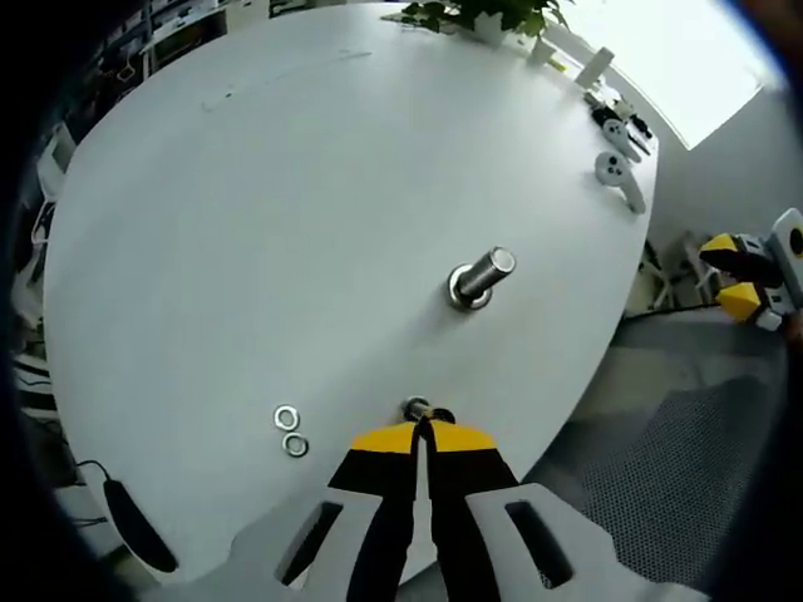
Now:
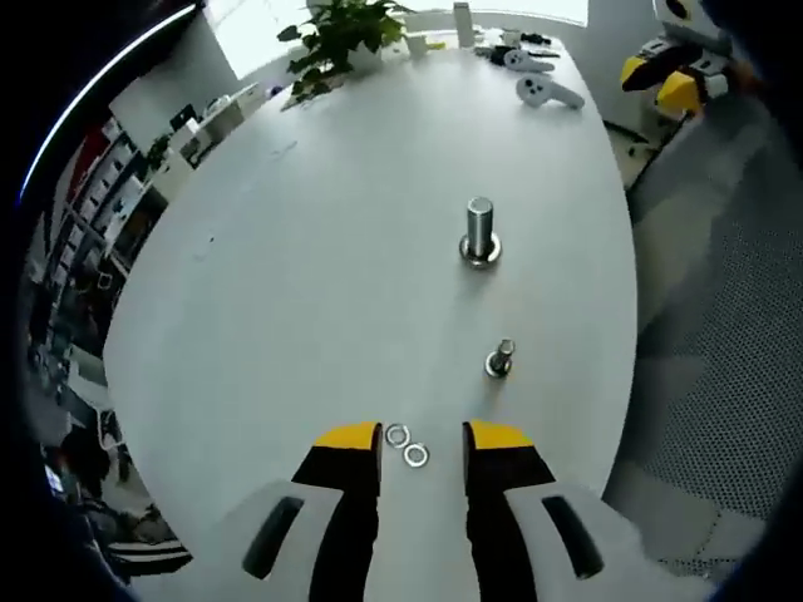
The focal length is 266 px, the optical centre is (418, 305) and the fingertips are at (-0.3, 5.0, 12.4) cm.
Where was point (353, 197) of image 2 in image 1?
[383, 146]
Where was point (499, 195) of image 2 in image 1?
[518, 244]
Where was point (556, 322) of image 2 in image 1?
[489, 400]
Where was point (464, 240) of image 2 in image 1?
[458, 270]
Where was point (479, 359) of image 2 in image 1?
[400, 393]
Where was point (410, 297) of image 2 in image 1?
[373, 291]
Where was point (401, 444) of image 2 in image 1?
[287, 428]
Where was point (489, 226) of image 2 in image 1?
[495, 281]
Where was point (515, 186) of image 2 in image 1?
[535, 247]
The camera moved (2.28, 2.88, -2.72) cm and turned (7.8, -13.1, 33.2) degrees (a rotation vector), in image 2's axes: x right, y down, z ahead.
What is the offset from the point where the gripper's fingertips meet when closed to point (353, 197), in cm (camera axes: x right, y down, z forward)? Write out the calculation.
Same point in image 1: (383, 146)
Lens distortion: too large to triangulate
Depth ≈ 30.2 cm
Right of the camera ≈ -8.1 cm
Down from the camera ≈ -13.4 cm
Offset = (right, down, depth) − fingertips = (-8.1, -13.4, 30.2) − (-0.3, 5.0, 12.4) = (-7.8, -18.4, 17.8) cm
Would the fingertips close on that exact spot? no
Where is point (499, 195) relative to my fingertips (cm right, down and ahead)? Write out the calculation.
Same point in image 1: (518, 244)
Lens distortion: too large to triangulate
Depth ≈ 26.2 cm
Right of the camera ≈ 8.9 cm
Down from the camera ≈ -12.1 cm
Offset = (right, down, depth) − fingertips = (8.9, -12.1, 26.2) − (-0.3, 5.0, 12.4) = (9.2, -17.1, 13.8) cm
Would the fingertips close on that exact spot? no
